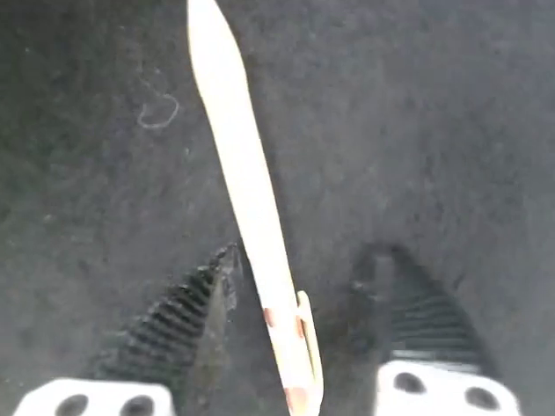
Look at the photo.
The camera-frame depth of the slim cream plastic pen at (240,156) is 11.3 cm.
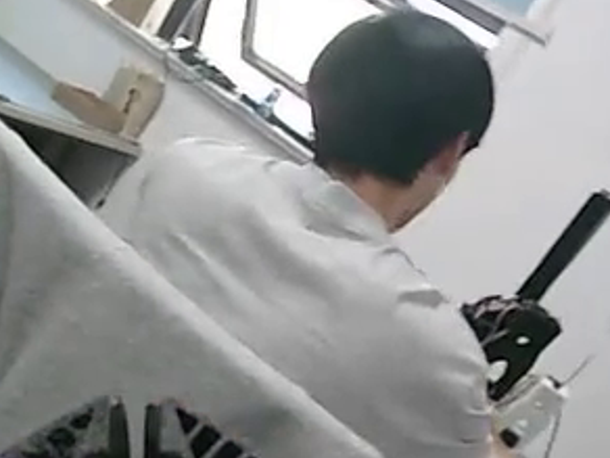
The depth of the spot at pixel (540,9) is 206.6 cm.
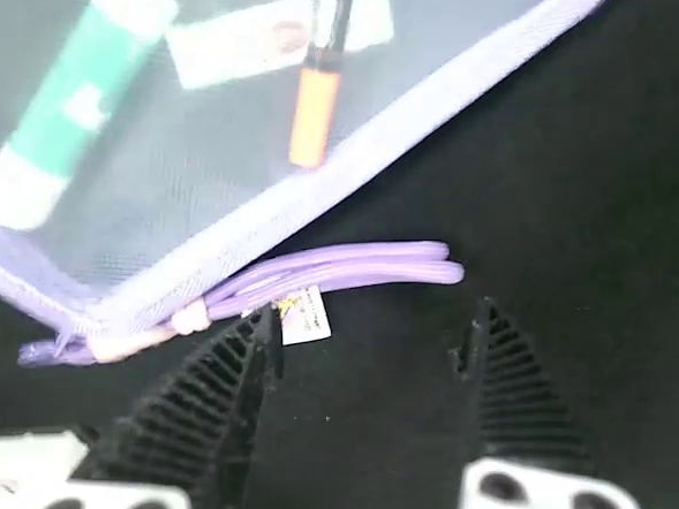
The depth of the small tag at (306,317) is 18.6 cm.
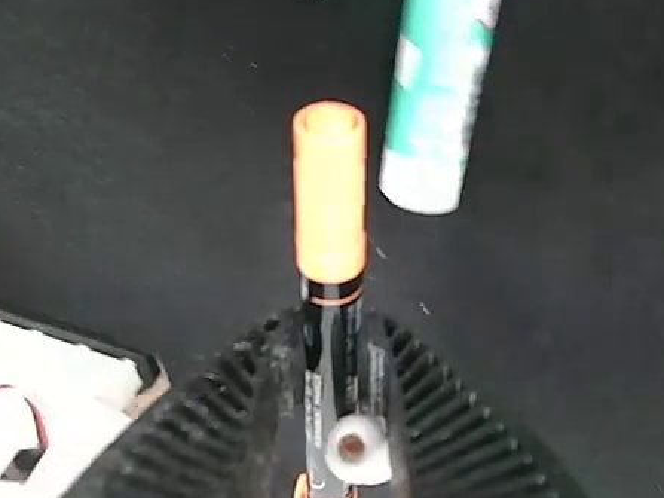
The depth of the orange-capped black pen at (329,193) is 11.3 cm.
